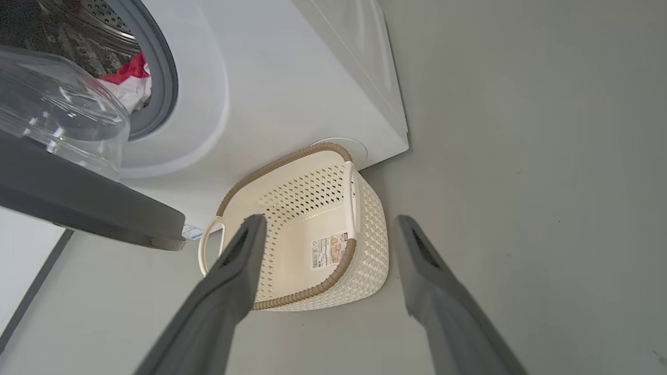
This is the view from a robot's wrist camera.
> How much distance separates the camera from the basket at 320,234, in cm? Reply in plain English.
Approximately 61.9cm.
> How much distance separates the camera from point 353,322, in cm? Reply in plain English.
Approximately 50.4cm.
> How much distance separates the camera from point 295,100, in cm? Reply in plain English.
Approximately 44.6cm.
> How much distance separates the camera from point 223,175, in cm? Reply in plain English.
Approximately 58.5cm.
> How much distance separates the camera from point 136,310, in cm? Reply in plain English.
Approximately 90.2cm.
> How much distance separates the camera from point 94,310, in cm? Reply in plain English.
Approximately 108.6cm.
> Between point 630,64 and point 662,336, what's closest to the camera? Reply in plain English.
Point 662,336 is nearer the lens.
